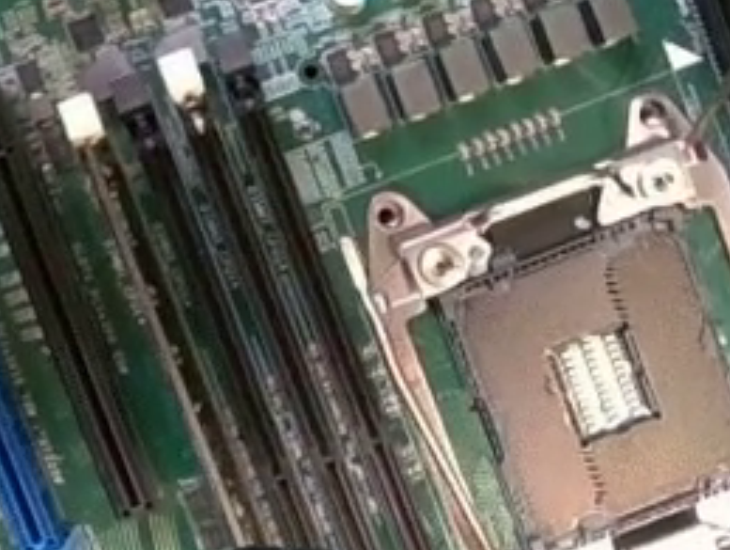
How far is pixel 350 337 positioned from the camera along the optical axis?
0.221 m

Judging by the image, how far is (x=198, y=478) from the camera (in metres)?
0.223

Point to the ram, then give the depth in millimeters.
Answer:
(170, 322), 219 millimeters

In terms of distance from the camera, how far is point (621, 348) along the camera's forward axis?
0.234 meters

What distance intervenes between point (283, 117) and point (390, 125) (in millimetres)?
21

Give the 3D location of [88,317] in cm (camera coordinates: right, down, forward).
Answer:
(-5.4, 0.8, 21.2)

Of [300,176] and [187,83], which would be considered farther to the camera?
[300,176]

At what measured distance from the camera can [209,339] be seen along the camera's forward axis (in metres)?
0.219

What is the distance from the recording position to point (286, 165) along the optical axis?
21.7cm

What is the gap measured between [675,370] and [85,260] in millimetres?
121

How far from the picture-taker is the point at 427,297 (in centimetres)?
22.6

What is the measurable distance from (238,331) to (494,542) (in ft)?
0.221

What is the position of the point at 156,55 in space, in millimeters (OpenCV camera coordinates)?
(-41, -43, 213)

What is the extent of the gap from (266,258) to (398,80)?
4.3 cm

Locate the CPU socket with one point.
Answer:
(610, 382)

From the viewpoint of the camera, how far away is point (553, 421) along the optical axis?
23.1cm

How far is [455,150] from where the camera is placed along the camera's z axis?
0.227 metres

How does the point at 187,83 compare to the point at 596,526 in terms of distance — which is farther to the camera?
the point at 596,526
